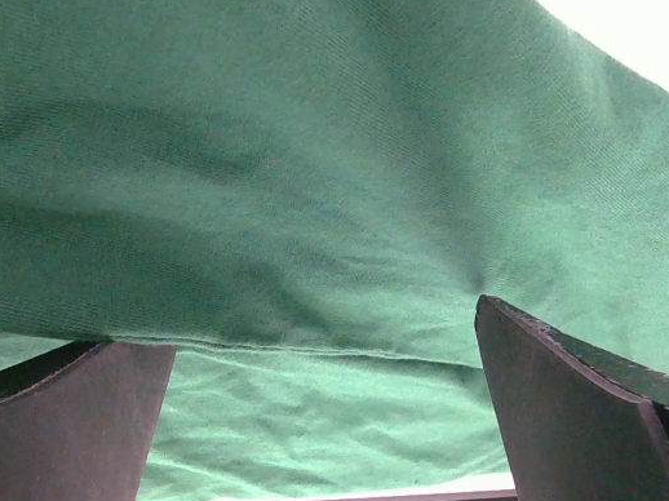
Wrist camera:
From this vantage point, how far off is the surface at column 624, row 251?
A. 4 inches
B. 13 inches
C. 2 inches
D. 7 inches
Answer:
D
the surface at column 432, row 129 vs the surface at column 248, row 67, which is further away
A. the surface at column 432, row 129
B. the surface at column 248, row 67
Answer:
A
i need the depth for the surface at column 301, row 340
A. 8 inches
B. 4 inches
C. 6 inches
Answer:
C
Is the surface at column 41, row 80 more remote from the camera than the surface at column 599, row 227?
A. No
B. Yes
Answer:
A
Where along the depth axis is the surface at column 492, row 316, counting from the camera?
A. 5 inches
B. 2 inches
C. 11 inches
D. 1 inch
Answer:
A
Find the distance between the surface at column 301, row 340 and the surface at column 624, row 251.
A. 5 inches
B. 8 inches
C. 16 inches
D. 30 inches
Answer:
A
